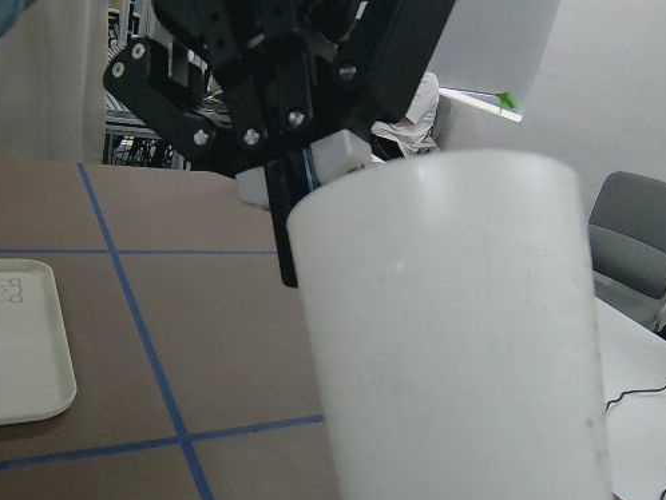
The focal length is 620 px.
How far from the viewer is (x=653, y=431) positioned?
0.948 meters

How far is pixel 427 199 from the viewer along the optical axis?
0.135m

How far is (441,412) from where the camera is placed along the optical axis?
0.129 metres

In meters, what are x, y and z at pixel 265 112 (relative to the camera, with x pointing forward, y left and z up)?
(0.192, 0.021, 0.042)

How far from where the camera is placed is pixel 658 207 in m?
2.463

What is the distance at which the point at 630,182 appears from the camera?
2561mm

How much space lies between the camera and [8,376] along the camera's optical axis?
1.971 ft

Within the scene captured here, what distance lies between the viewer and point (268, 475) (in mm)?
554

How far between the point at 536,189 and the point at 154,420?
529 millimetres

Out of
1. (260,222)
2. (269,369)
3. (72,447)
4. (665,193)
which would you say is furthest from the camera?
(665,193)

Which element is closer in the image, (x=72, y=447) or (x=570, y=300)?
(x=570, y=300)

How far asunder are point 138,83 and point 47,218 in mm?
811

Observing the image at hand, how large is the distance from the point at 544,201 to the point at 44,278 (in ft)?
2.476

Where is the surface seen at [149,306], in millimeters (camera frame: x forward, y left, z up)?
(778, 228, -71)

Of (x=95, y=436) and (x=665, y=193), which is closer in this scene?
(x=95, y=436)

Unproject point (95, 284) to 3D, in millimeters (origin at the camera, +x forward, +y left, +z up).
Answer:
(799, 302, -44)

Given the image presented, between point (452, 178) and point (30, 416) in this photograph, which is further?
point (30, 416)

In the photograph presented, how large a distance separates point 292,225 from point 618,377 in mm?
1100

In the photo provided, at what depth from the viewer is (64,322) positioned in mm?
706

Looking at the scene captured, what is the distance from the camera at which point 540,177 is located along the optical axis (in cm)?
14.1

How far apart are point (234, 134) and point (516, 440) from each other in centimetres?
12.9

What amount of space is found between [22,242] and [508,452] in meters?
0.866

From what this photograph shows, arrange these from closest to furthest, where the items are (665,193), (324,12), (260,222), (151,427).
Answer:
(324,12) < (151,427) < (260,222) < (665,193)
